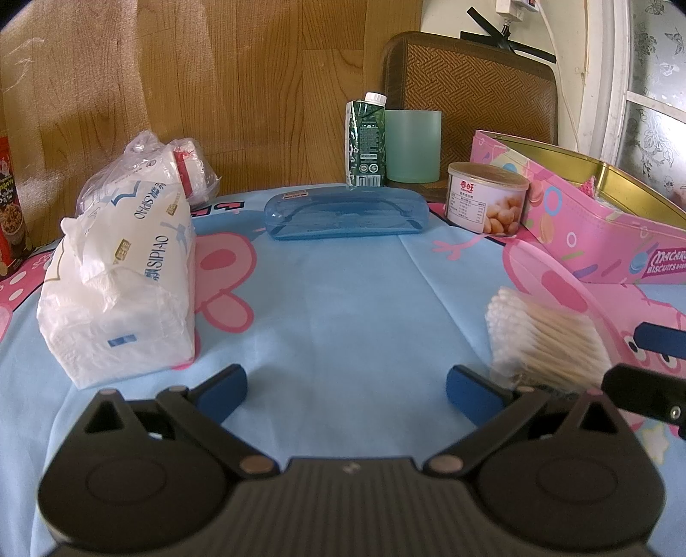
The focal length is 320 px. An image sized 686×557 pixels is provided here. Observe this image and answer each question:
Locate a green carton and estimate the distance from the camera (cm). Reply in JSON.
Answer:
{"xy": [365, 142], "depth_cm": 38.6}

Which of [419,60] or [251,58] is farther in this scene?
[419,60]

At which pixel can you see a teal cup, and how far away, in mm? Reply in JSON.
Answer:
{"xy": [413, 146], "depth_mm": 390}

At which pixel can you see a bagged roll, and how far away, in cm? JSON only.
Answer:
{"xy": [189, 167], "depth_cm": 31.1}

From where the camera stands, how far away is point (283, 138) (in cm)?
42.1

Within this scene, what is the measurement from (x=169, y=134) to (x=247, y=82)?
136 millimetres

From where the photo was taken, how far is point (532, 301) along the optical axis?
162 millimetres

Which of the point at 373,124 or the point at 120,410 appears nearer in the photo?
the point at 120,410

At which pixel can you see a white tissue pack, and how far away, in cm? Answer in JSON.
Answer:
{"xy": [124, 287], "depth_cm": 12.4}

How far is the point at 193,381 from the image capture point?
149 millimetres

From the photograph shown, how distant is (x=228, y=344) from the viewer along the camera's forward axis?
171mm

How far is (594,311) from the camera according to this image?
193mm

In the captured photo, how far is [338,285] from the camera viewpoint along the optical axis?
0.723 feet

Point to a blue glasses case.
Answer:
(345, 214)

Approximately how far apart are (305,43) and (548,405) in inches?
18.85

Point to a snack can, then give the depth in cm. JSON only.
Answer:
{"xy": [487, 197], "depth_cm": 27.3}

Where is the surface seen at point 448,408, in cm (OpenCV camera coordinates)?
(4.7, 5.4, 14.1)

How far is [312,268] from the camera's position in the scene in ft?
0.775

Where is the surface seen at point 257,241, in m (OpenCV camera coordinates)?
(-0.081, -0.049, 0.272)

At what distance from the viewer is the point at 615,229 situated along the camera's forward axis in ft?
0.640

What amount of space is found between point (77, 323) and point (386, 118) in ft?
1.326

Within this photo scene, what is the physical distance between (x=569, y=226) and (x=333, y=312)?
223 millimetres
